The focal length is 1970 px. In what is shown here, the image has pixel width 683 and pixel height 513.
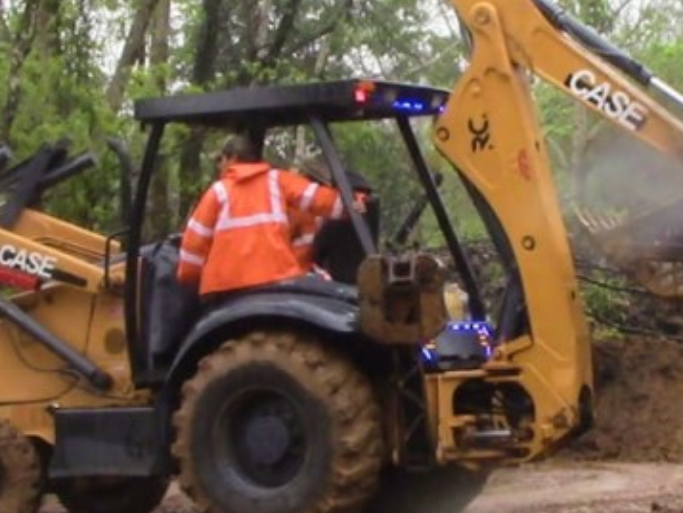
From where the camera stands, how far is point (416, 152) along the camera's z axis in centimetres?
1101

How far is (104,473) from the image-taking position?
10773mm

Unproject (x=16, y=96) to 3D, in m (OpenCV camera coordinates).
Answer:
(-2.63, -1.29, 15.96)

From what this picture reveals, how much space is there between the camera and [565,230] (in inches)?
413

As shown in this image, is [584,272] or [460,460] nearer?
[460,460]

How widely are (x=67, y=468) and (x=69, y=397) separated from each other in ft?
1.46

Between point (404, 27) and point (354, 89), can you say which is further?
point (404, 27)

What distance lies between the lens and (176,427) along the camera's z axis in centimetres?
1028

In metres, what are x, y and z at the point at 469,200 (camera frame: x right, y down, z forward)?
(0.72, -0.32, 11.07)

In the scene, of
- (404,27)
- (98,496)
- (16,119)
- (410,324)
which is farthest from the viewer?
(404,27)

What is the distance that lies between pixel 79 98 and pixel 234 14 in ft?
35.3

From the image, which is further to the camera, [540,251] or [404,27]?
[404,27]

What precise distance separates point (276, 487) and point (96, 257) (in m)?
1.95

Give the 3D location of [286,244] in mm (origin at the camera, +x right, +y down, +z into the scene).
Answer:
(-290, -65, 10293)

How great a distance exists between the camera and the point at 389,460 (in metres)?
10.2

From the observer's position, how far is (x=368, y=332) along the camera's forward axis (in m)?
9.60

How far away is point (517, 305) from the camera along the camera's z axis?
10304 mm

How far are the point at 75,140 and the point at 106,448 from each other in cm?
566

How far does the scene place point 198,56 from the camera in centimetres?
2256

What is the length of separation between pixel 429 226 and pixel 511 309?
3.52 m

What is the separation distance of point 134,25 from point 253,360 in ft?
35.0

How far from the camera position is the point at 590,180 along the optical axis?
10.8 m

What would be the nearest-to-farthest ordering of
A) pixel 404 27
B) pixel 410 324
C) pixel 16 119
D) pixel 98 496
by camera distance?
pixel 410 324 < pixel 98 496 < pixel 16 119 < pixel 404 27
